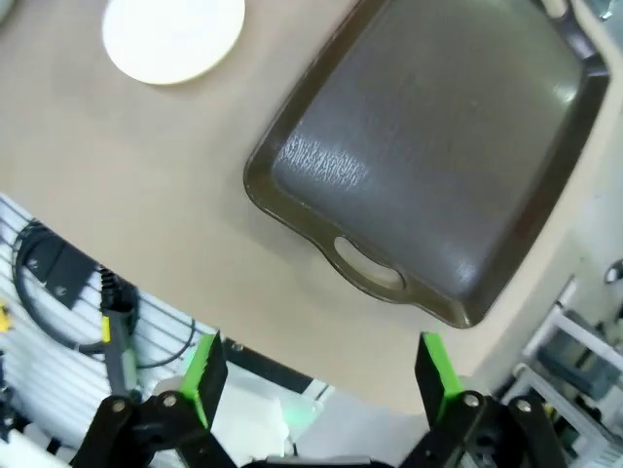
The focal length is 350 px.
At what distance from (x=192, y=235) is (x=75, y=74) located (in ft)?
0.648

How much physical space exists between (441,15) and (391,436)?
6.104ft

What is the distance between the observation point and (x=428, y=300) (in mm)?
337

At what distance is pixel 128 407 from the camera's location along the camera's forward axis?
0.084 metres

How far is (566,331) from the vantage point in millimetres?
1428

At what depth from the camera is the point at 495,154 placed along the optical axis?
12.59 inches

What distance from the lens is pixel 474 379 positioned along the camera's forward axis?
1556 mm

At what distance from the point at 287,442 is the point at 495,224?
0.465m

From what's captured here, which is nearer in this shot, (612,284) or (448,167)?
(448,167)

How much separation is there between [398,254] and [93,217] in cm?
29.7

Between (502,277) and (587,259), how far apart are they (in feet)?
5.278

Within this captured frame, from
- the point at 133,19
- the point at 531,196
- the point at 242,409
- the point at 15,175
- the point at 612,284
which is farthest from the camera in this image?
the point at 612,284

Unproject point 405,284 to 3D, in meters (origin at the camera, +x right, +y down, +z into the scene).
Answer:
(0.087, 0.041, 0.336)

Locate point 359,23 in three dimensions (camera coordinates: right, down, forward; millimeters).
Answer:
(38, -191, 268)

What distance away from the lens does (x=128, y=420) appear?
8.0 cm

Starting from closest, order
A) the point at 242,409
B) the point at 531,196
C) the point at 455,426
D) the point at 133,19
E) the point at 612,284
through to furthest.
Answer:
the point at 455,426 → the point at 133,19 → the point at 531,196 → the point at 242,409 → the point at 612,284

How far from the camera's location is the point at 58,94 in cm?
25.2

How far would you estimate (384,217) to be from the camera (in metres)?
0.323

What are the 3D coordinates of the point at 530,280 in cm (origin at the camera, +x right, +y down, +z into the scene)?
(25.8, 4.6, 37.3)

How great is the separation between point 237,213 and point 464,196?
0.219 metres

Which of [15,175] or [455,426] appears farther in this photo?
[15,175]

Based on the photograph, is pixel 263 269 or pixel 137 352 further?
pixel 137 352

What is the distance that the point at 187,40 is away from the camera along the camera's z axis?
0.220 m
